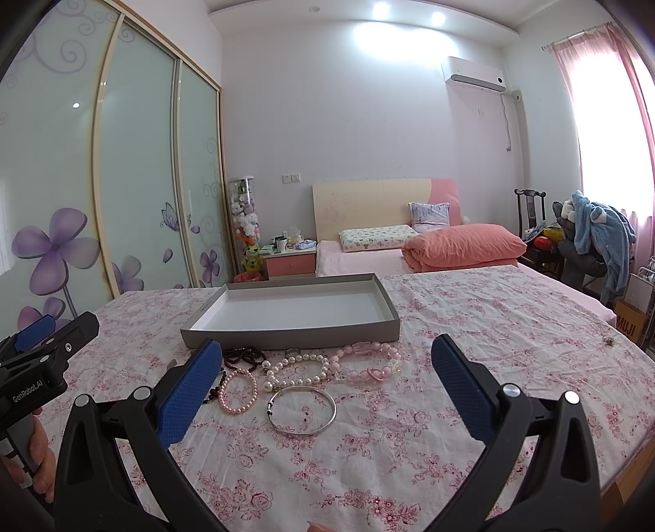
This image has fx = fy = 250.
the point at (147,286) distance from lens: 119 cm.
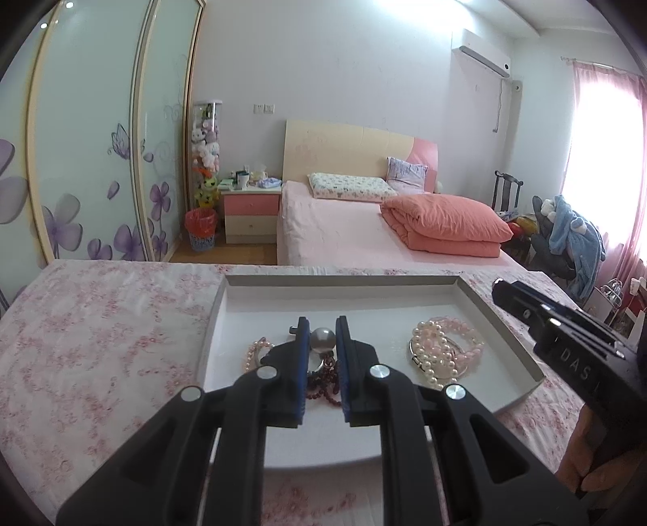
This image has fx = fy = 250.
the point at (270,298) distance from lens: 29 cm.
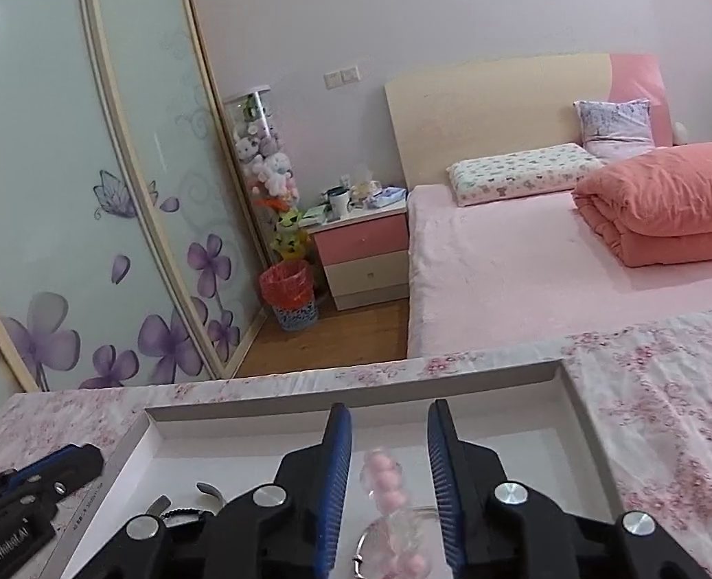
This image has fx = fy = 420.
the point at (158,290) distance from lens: 152 cm.
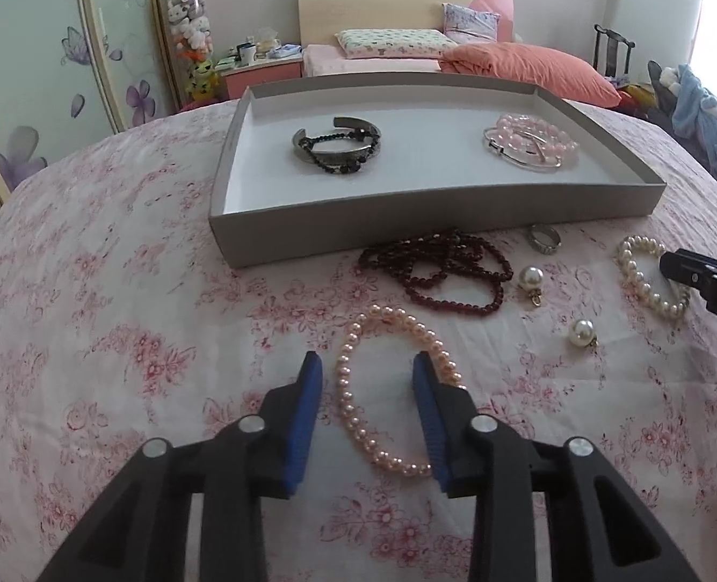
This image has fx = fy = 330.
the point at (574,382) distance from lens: 12 cm.
